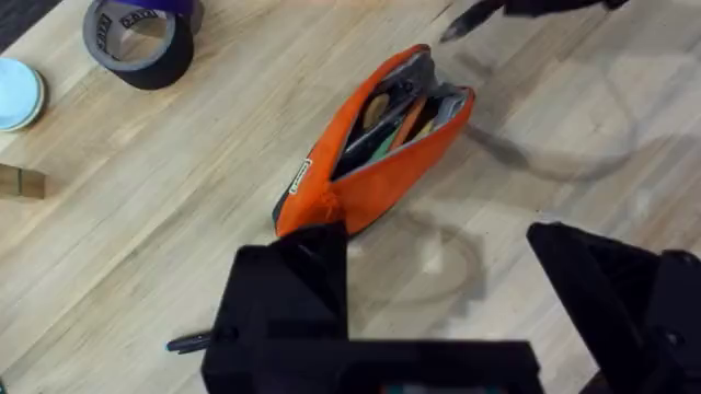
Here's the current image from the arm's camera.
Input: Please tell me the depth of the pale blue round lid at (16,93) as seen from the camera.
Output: about 16.8 in
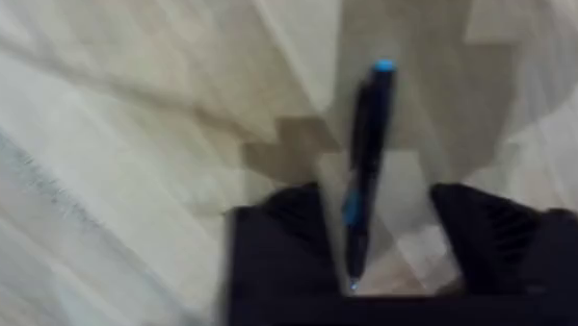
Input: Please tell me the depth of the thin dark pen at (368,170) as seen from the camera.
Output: about 7.7 in
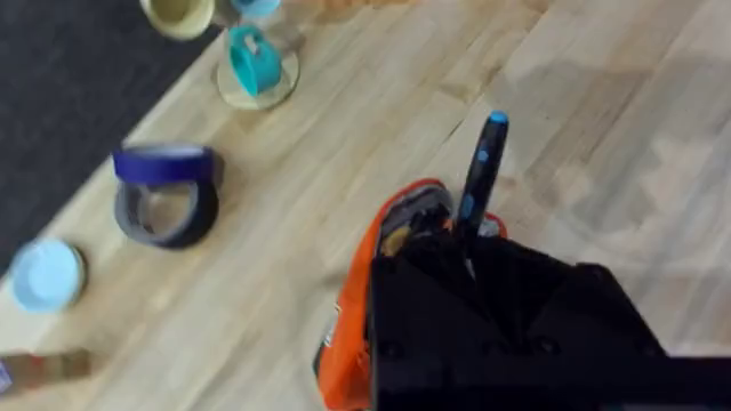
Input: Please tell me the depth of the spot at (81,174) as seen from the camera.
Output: about 59.0 in
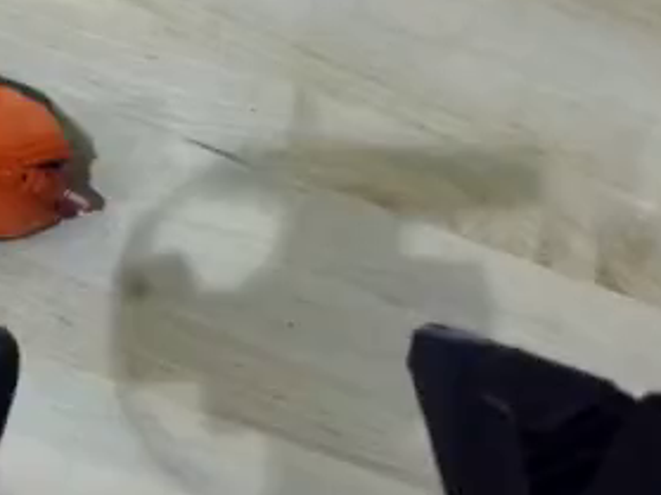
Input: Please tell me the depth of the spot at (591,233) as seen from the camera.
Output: about 19.2 in
